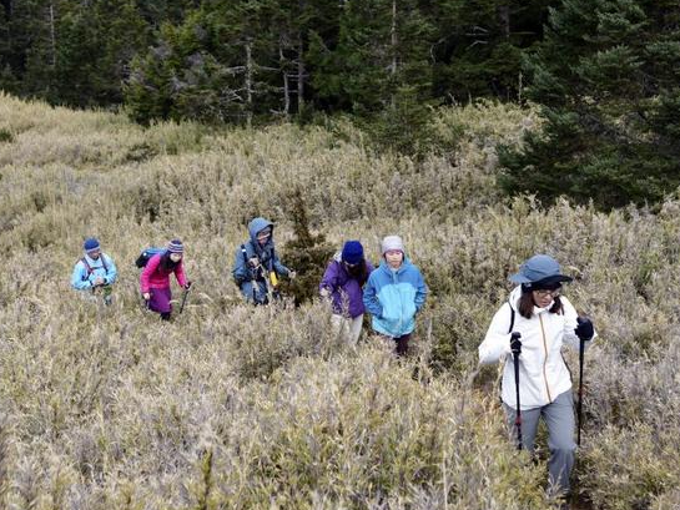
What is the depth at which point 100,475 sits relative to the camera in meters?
3.22

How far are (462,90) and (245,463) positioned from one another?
17860 millimetres

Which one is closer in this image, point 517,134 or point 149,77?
point 517,134

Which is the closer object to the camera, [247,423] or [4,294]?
[247,423]

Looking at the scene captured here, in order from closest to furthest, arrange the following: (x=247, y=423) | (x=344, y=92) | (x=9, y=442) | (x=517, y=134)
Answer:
(x=9, y=442) → (x=247, y=423) → (x=517, y=134) → (x=344, y=92)

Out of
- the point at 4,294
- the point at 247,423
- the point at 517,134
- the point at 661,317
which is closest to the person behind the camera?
the point at 247,423

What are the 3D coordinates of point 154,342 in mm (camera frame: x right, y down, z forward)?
(-1756, 825, 5467)

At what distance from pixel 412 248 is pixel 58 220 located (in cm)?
819

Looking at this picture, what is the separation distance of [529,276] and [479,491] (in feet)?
5.44

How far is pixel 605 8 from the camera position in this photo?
9.99m

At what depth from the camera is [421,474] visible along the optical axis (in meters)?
3.21

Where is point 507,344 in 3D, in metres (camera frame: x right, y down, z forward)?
(1.13, 0.61, 4.01)

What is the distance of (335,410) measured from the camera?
3.34 meters

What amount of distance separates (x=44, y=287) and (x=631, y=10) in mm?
9941

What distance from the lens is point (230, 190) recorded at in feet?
42.7

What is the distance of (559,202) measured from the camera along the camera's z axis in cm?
904

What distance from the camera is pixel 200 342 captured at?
18.7 ft

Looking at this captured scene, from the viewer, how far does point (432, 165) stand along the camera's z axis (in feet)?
40.1

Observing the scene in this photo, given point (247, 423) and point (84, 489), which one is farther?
point (247, 423)

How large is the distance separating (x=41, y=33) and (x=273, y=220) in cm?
4344

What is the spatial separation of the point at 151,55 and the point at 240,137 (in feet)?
24.8

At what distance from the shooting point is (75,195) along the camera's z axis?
14188 millimetres

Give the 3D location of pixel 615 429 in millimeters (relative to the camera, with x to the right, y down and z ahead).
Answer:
(1962, 1244, 4246)
